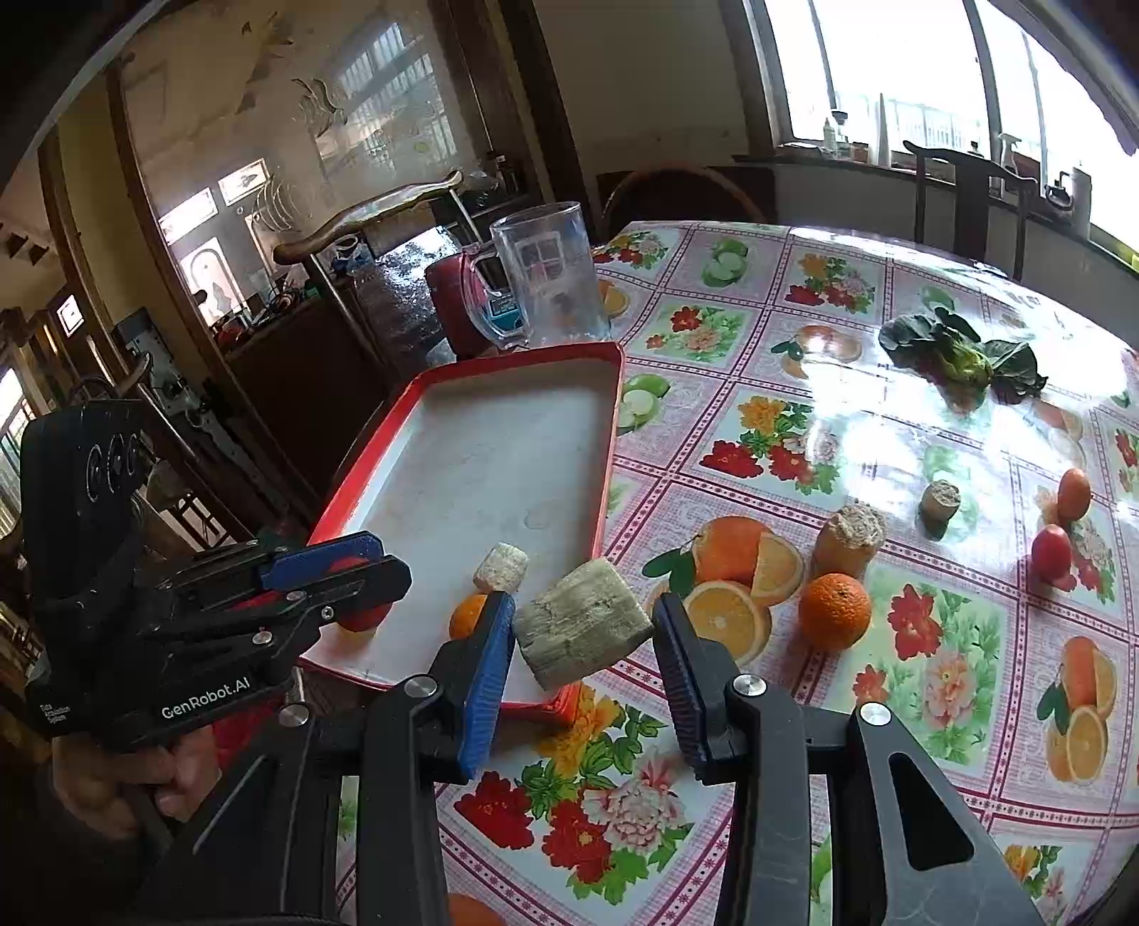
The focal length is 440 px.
Operator: How wide does the hand have to open to take the larger corn-cob chunk at (580,630)?
Robot: 3.4 centimeters
Operator: Estimate how far from the lens the larger corn-cob chunk at (580,630) is.
Robot: 10.9 centimeters
